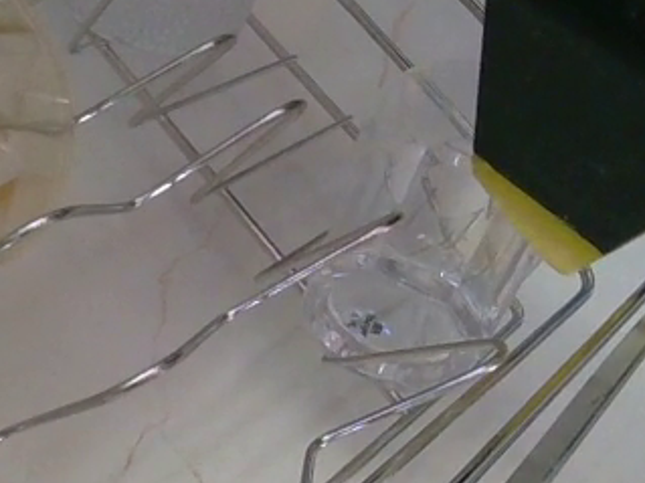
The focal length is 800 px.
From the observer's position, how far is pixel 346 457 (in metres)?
0.237

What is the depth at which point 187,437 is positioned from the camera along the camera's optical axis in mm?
217

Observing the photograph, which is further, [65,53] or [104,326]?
[65,53]

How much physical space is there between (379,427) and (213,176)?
0.099 metres

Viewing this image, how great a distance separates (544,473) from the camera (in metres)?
0.268

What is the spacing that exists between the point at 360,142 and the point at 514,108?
0.471 feet

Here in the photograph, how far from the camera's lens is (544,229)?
180 mm

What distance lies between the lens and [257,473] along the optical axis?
0.221m

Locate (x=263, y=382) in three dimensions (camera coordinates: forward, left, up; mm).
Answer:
(238, 18, -43)

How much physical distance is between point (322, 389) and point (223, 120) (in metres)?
0.104

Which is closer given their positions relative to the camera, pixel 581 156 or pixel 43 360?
pixel 581 156

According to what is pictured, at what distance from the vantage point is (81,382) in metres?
0.212

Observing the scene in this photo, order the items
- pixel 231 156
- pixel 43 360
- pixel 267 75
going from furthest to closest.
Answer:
pixel 267 75, pixel 231 156, pixel 43 360

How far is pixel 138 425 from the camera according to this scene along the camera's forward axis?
0.213 meters

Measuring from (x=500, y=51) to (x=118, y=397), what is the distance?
130 mm

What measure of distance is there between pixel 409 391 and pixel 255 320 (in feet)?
0.178

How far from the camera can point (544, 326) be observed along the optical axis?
0.298m

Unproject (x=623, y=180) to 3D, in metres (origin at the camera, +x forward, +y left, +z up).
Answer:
(0.161, -0.056, 0.011)

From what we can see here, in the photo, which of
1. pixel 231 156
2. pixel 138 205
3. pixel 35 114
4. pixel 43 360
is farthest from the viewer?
pixel 231 156

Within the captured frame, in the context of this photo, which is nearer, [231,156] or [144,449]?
[144,449]

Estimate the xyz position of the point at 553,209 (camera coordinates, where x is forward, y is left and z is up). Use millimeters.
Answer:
(176, -47, 6)

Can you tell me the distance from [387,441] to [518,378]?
6.3 cm

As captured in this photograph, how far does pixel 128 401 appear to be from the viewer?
0.215 m
